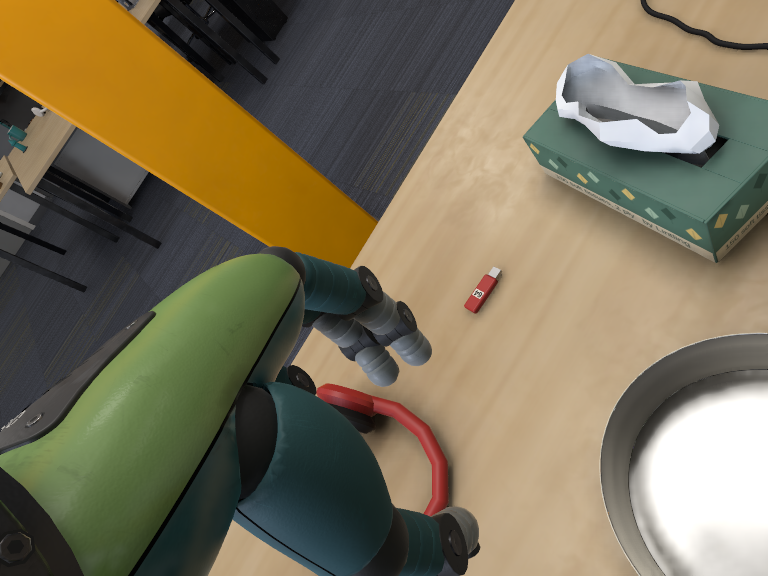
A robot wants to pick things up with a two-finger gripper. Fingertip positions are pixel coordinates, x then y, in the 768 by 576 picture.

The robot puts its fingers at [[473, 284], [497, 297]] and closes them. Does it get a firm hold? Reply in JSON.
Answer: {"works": true}

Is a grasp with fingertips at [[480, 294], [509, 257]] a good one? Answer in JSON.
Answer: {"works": false, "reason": "finger_hits_object"}

